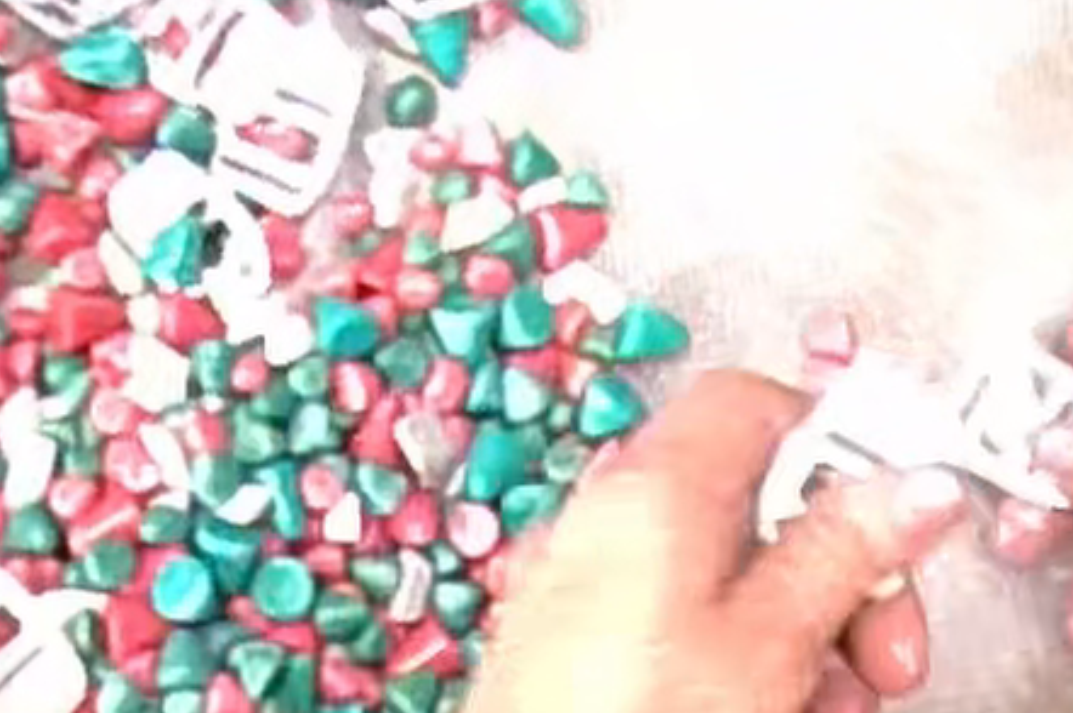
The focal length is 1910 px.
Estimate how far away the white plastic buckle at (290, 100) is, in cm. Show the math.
Edges: (319, 23), (267, 208)
Real span ≈ 4.3 cm
Span in the image = sqrt((319 - 267)^2 + (208 - 23)^2) = 192 px
Depth = focal length * real span / span in the image = 1910 * 4.3 / 192 = 42.8 cm
